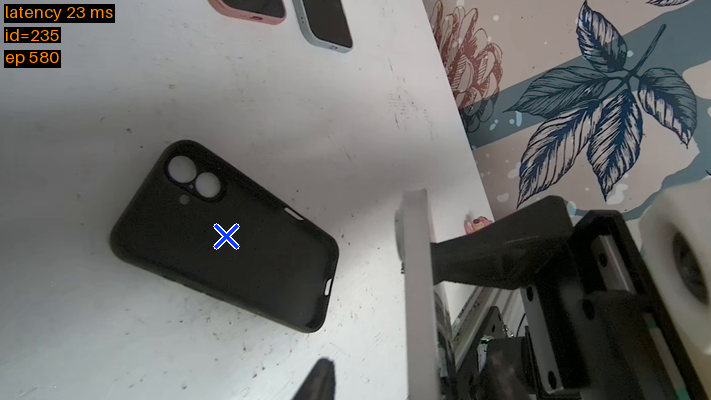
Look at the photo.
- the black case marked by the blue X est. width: 77mm
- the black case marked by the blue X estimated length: 149mm
